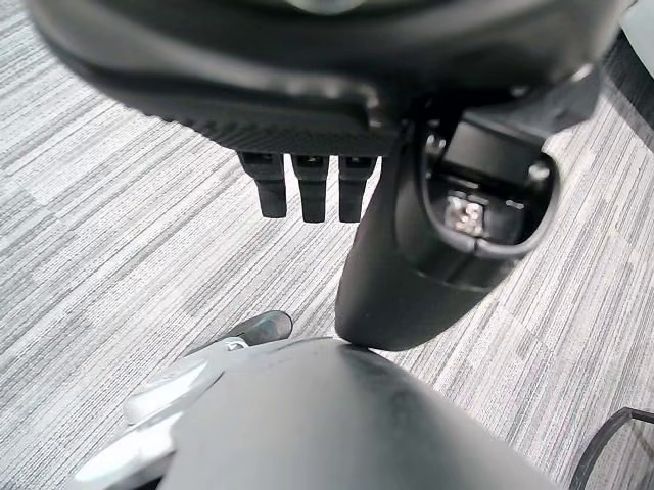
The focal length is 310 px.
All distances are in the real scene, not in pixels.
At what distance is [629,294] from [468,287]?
3.541 ft

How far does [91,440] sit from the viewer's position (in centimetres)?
46.6

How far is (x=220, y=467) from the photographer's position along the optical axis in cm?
7.2

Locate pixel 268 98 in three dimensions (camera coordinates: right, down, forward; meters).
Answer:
(-0.013, -0.028, 0.055)

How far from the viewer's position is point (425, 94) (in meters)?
0.056

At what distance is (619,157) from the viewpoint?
942 millimetres

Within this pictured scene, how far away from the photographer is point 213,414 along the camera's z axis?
0.397 feet

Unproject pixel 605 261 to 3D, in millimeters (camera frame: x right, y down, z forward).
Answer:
(712, 13, 836)

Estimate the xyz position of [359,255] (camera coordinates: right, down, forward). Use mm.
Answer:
(5, 0, 93)

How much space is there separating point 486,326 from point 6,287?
87.5 centimetres

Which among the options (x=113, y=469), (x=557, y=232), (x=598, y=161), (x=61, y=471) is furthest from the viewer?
(x=598, y=161)

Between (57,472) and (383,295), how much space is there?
0.639 meters

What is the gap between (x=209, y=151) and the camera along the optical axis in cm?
59.1

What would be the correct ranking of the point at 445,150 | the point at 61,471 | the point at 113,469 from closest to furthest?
the point at 445,150
the point at 113,469
the point at 61,471

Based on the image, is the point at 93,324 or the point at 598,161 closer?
the point at 93,324

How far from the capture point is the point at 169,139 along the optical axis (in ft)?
1.884

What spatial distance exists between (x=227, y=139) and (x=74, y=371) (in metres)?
0.598

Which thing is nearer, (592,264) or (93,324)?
(93,324)

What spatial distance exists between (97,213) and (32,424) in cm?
33.3

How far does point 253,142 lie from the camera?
71 millimetres

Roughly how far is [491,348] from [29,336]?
33.00 inches

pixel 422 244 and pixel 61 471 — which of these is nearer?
pixel 422 244

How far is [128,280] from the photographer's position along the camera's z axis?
51.7 centimetres
